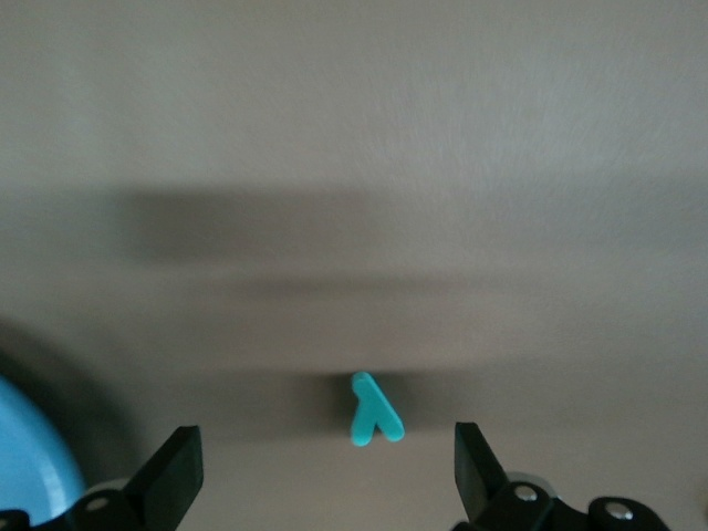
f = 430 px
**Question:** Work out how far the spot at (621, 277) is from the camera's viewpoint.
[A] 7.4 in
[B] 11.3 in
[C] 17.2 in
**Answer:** [A]

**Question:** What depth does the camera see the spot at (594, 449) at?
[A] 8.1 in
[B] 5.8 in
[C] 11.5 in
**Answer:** [A]

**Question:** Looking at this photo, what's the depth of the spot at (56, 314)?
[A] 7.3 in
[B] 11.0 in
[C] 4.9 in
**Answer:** [A]

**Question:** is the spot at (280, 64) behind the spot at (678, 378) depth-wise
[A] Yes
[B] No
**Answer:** [B]

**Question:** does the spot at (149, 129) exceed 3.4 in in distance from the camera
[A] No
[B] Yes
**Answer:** [B]

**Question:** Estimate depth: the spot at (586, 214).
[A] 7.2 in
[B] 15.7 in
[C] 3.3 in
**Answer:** [A]

